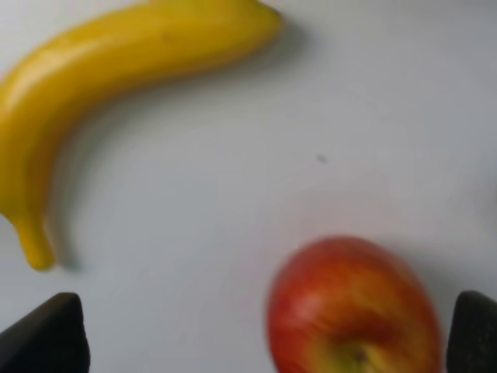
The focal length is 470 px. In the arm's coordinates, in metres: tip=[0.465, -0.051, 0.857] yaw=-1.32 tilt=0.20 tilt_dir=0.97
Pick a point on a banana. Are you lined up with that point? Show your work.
Banana: pixel (137, 46)
Spot straight below the gripper: (287, 184)
Error right in the picture ≈ -0.069 m
Error up in the picture ≈ 0.070 m
Picture right, in the arm's axes = (cos(yaw), sin(yaw)) = (cos(-1.32), sin(-1.32)) = (0.248, -0.969)
Picture up, in the arm's axes = (-sin(yaw), cos(yaw)) = (0.969, 0.248)
Move = error right · picture right + error up · picture up = -0.069 · (0.248, -0.969) + 0.070 · (0.969, 0.248) = (0.051, 0.084) m
Target = tip + move = (0.465, -0.051) + (0.051, 0.084) = (0.516, 0.033) m
Length of the move = √(0.051² + 0.084²) = 0.098 m
Lined up (within 0.02 m)? 0.098 ≥ 0.02, so no
